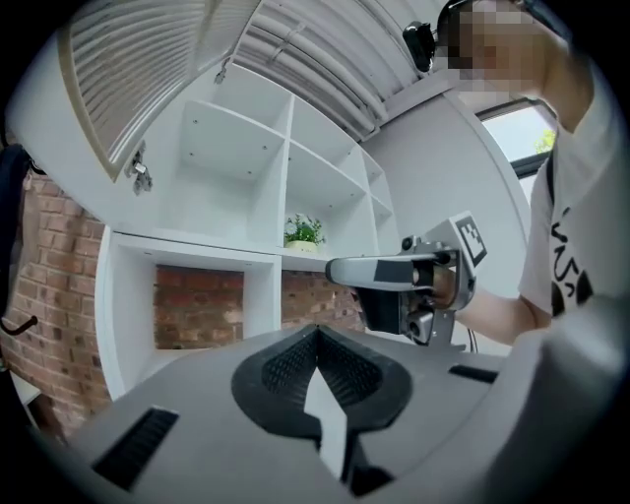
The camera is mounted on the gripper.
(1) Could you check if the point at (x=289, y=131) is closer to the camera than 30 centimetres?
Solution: no
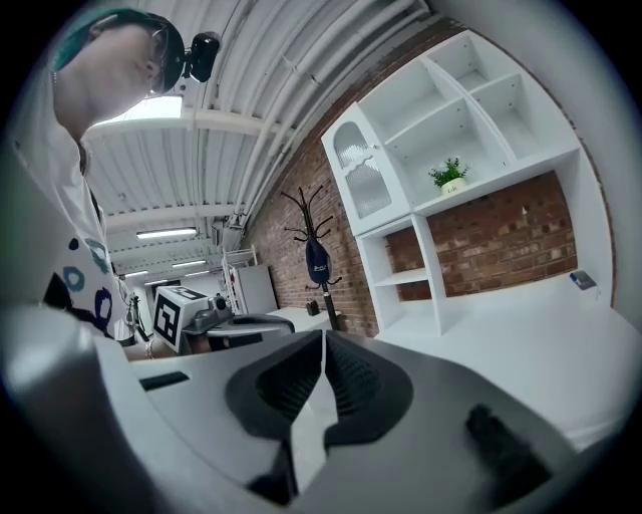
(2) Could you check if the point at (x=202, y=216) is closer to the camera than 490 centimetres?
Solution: yes
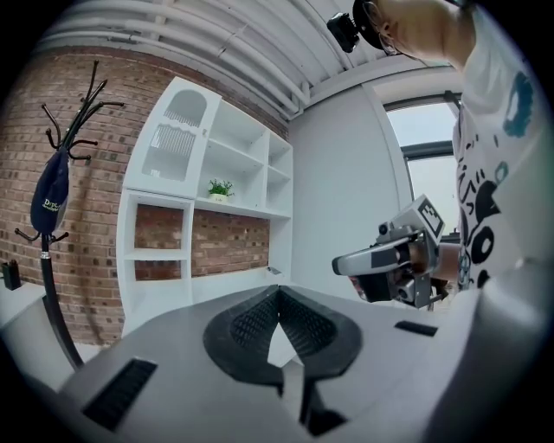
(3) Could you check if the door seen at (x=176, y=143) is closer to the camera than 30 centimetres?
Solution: no
